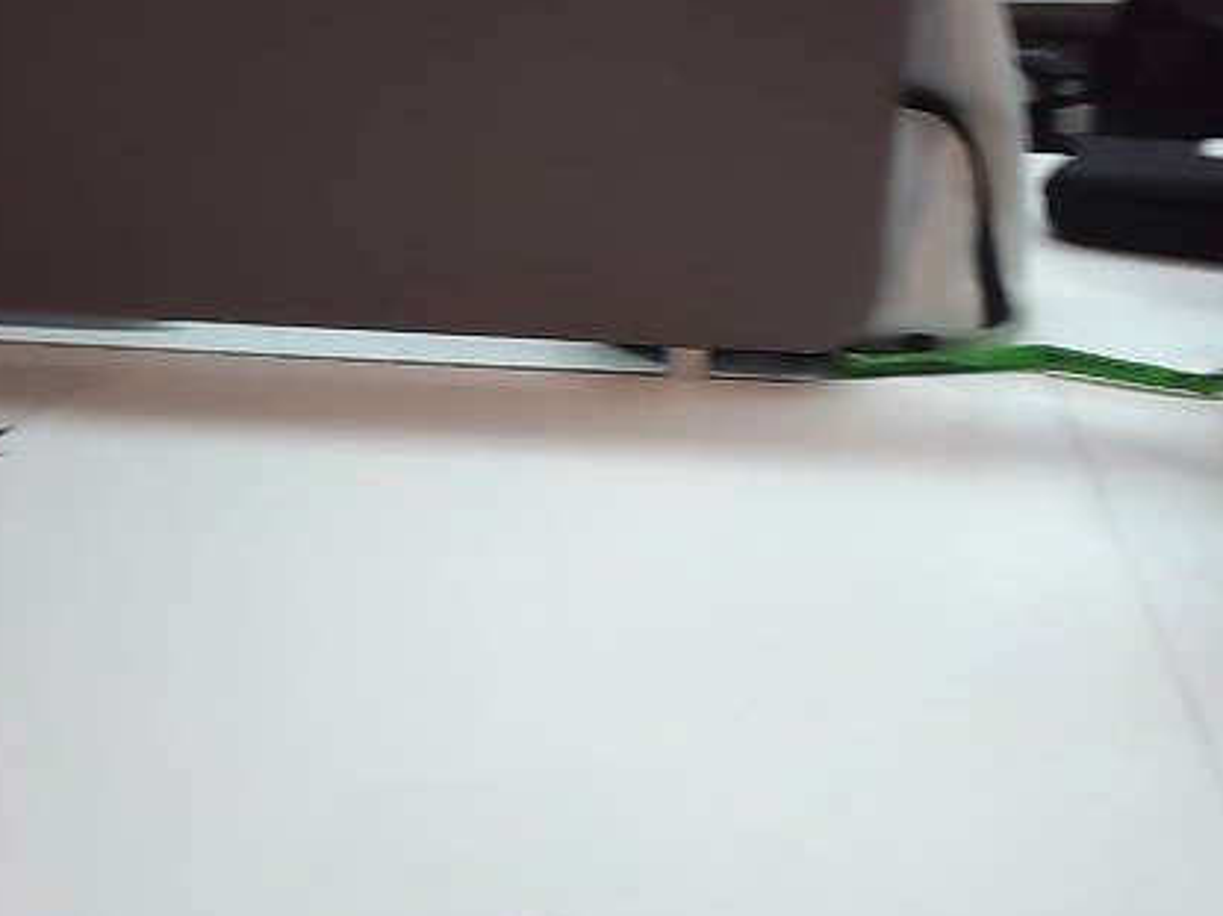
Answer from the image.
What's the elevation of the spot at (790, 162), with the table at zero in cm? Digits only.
12.4
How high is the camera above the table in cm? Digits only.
25.3
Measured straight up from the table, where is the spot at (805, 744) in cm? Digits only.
0.0
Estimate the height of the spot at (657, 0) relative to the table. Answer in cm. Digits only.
20.1
